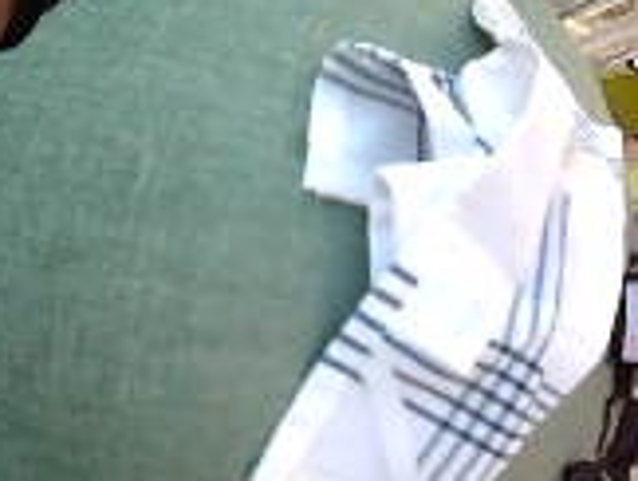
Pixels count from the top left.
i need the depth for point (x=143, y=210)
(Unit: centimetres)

10.3 cm.

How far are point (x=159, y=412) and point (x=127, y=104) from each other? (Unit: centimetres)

12.6 cm.

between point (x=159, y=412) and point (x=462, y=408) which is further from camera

Point (x=462, y=408).

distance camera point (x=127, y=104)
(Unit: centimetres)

10.4 cm.

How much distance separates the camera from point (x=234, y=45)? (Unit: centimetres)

12.5 cm.

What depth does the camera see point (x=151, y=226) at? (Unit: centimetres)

10.4 cm.

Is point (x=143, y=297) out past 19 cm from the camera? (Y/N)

N.

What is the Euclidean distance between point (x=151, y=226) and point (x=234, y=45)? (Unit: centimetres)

9.5 cm.

